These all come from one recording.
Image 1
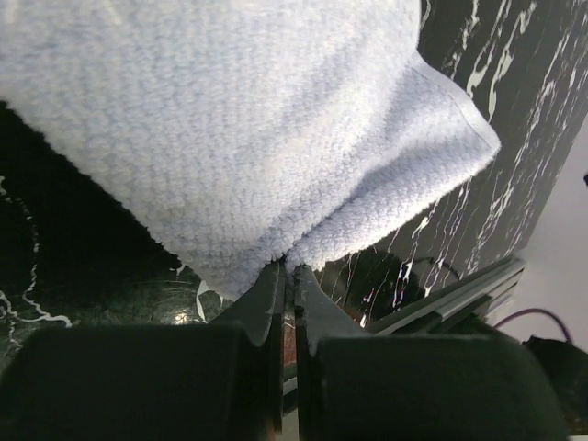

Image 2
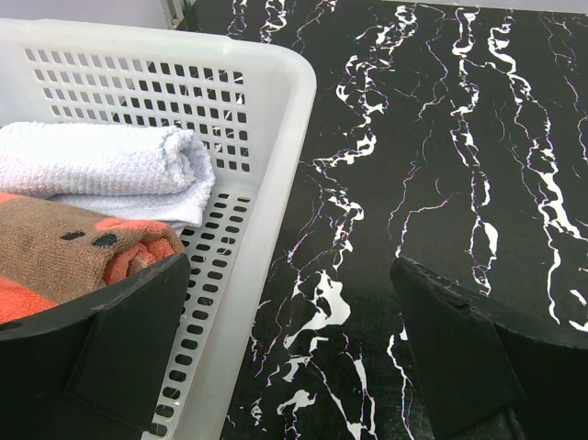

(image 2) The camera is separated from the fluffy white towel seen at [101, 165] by 233 mm.
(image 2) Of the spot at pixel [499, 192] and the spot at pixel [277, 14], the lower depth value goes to the spot at pixel [499, 192].
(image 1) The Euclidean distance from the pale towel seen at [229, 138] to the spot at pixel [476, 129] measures 115 mm.
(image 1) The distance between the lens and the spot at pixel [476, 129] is 159 mm.
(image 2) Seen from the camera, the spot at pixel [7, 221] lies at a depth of 193 mm.
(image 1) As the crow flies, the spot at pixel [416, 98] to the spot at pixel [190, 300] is 128 mm.
